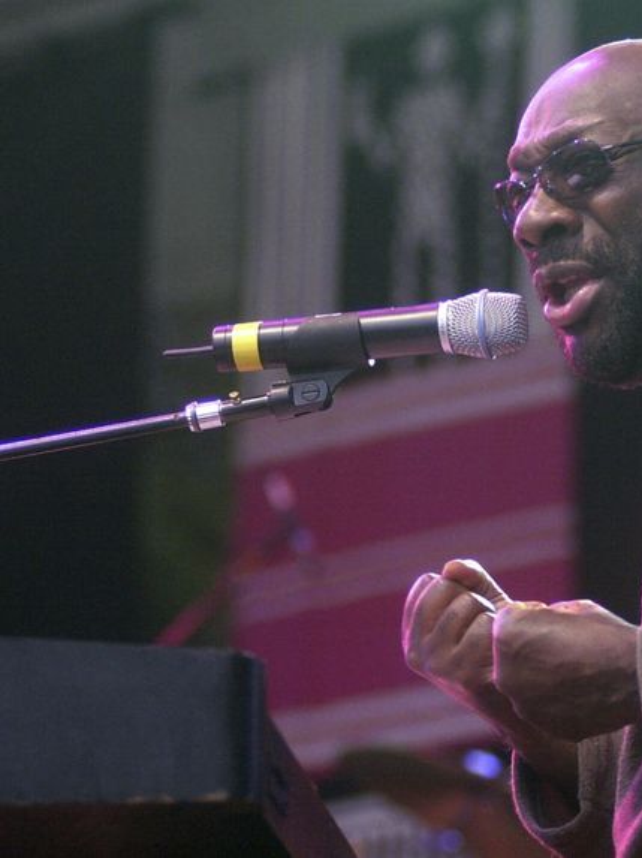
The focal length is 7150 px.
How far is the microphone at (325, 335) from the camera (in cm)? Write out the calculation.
Edge pixels: (164, 351), (530, 326)
Physical size across the line of sight ~ 24.4 cm
Size in pixels = sqrt((530 - 164)**2 + (351 - 326)**2) = 367 px
Distance from the camera = focal length * physical size / size in pixels = 7150 * 24.4 / 367 = 475.4 cm
